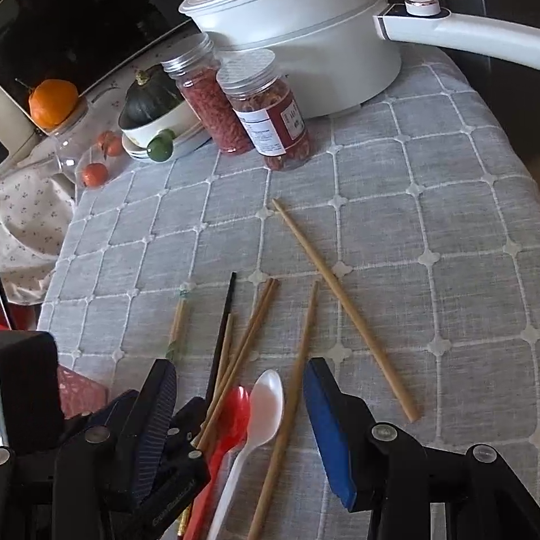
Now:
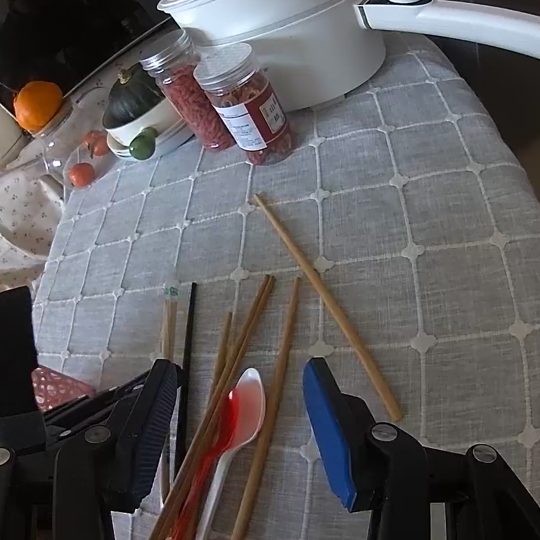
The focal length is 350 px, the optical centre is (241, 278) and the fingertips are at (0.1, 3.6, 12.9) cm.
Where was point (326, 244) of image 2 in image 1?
[344, 249]
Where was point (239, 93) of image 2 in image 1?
[261, 98]
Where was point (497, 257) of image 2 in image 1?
[510, 265]
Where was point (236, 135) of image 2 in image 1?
[255, 140]
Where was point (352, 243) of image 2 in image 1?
[370, 249]
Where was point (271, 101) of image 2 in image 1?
[291, 107]
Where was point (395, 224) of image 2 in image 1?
[411, 231]
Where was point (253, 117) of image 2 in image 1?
[274, 122]
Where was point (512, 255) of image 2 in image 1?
[524, 263]
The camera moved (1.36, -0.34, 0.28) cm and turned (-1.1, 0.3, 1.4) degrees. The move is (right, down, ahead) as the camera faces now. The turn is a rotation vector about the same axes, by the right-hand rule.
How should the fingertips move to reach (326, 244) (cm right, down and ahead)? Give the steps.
In image 1: (344, 249)
Lens distortion: too large to triangulate
Depth ~ 27.4 cm
Right of the camera ~ 6.8 cm
Down from the camera ~ -2.7 cm
From the fingertips = (right, down, depth) - fingertips = (6.8, -2.7, 27.4) - (0.1, 3.6, 12.9) = (6.7, -6.3, 14.5) cm
If I closed now, would that point be between the fingertips? no
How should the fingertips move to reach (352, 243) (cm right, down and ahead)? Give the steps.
In image 1: (370, 249)
Lens distortion: too large to triangulate
Depth ~ 26.3 cm
Right of the camera ~ 8.7 cm
Down from the camera ~ -2.7 cm
From the fingertips = (right, down, depth) - fingertips = (8.7, -2.7, 26.3) - (0.1, 3.6, 12.9) = (8.6, -6.3, 13.4) cm
If I closed now, would that point be between the fingertips? no
